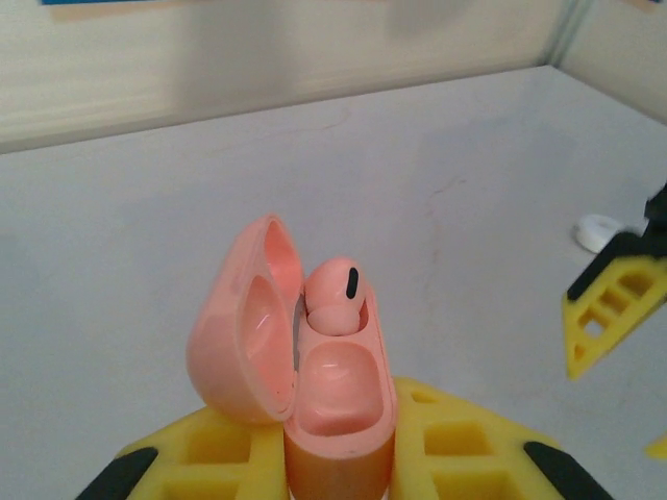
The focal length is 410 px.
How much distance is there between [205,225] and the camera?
1.255 feet

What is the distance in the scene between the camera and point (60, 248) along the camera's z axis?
348mm

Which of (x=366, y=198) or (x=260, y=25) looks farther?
(x=260, y=25)

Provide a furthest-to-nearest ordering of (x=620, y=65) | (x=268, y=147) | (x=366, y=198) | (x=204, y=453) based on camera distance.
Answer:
(x=620, y=65), (x=268, y=147), (x=366, y=198), (x=204, y=453)

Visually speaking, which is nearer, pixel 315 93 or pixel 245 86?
pixel 245 86

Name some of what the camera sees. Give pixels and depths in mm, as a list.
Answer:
- charging case (313,374): 82 mm

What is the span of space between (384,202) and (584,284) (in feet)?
0.883

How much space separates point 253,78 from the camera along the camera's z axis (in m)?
0.537

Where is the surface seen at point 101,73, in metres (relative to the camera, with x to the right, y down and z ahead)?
(-0.256, -0.194, 0.446)

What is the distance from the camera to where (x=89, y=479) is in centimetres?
23.2

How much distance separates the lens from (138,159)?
44.2 centimetres

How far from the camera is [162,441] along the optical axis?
0.221 feet

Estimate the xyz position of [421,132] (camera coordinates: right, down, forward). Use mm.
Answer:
(115, -153, 538)

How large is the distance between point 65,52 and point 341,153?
0.308 meters

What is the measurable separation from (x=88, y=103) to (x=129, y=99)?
44 mm

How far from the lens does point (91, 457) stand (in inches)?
9.44

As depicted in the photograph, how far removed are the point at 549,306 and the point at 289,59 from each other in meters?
0.434

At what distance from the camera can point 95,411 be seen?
0.258m
